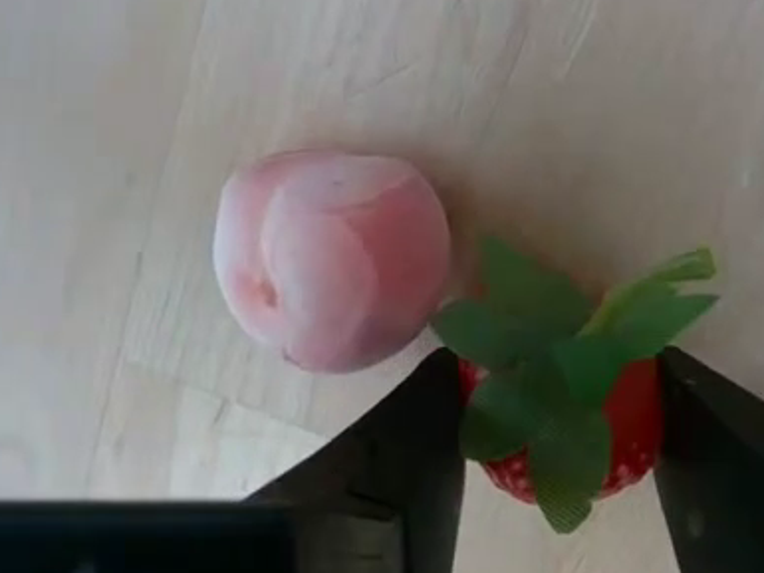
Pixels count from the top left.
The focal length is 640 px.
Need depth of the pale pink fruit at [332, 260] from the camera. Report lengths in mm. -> That's 83 mm.
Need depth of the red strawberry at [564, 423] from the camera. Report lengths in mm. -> That's 91 mm.
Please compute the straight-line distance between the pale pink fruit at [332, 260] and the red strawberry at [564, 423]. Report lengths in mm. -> Straight line: 39 mm.
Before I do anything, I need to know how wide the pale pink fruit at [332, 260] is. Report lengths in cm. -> That'd be about 3.3 cm.
